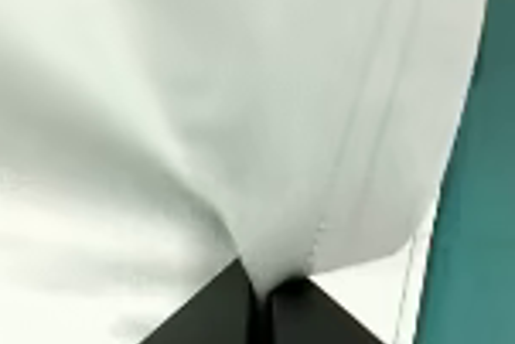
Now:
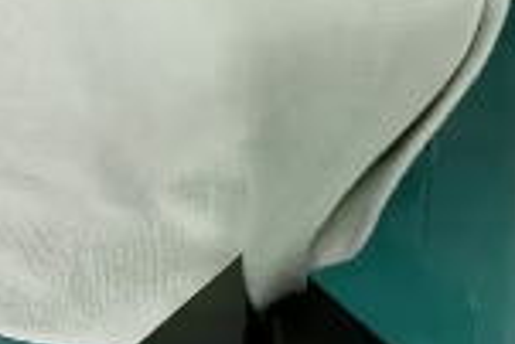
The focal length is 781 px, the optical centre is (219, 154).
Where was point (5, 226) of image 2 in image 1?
out of view
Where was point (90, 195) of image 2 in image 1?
out of view
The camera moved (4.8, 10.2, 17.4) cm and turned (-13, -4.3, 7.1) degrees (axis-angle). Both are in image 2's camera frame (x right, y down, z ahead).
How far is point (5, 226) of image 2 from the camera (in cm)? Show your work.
Match in image 1: out of view, so can't triangulate
Estimated depth: about 21.8 cm
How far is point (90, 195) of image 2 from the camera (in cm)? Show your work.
Match in image 1: out of view, so can't triangulate
Estimated depth: about 20.6 cm
